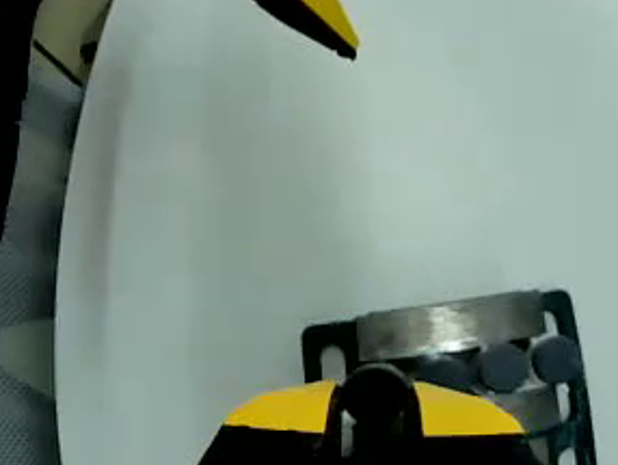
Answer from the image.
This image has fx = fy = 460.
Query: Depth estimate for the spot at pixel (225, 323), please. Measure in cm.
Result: About 23.9 cm.
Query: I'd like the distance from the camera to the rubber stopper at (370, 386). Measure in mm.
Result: Roughly 124 mm.
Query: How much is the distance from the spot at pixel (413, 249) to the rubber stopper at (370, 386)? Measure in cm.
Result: Best guess: 12.0 cm.
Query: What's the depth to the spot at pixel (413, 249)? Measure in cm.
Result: 23.4 cm.
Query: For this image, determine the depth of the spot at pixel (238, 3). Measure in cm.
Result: Approximately 31.2 cm.
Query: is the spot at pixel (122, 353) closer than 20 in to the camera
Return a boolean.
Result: True
